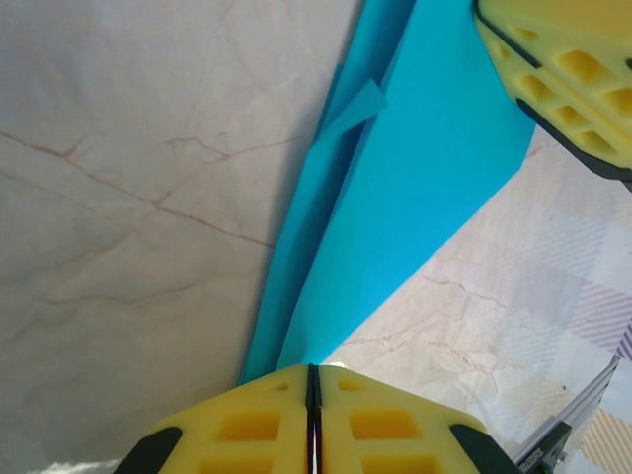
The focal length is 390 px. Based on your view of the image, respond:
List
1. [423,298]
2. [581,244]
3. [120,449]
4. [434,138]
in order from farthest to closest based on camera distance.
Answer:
1. [581,244]
2. [423,298]
3. [434,138]
4. [120,449]

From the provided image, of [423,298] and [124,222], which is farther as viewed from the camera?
[423,298]

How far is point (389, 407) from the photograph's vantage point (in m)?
0.07

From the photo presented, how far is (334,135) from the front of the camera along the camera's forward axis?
0.257 feet

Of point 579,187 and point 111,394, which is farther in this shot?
point 579,187

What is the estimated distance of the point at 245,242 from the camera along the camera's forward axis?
7.7cm

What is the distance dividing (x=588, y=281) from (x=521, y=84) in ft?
0.73

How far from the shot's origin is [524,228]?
164 mm

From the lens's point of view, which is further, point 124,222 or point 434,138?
point 434,138

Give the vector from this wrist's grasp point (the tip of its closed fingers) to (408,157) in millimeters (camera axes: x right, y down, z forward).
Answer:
(24, -55, 4)

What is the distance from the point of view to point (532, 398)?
286mm

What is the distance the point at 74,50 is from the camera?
5.0 cm

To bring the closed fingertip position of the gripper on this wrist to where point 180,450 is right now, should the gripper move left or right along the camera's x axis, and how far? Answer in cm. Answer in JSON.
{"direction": "left", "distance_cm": 2.0}

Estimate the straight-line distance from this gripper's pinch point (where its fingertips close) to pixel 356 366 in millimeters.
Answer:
29

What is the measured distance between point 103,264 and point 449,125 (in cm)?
8.9

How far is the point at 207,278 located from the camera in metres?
0.07

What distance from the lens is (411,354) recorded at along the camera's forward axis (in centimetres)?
13.8

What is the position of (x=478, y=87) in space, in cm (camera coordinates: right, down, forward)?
(4.6, -4.1, 10.5)

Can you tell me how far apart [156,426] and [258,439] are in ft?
0.06

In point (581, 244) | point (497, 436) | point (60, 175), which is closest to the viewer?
point (60, 175)

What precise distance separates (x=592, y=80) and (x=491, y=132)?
3.4 centimetres

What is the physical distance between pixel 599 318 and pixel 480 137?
1.077ft

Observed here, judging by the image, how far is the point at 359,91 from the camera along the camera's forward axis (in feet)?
0.26

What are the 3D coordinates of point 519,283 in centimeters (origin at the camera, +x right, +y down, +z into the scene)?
(10.0, 2.2, 18.3)

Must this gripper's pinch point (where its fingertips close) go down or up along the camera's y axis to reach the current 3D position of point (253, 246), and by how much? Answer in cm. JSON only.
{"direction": "up", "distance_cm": 3.4}

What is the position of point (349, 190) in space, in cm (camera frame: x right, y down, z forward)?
(0.9, -1.1, 8.7)
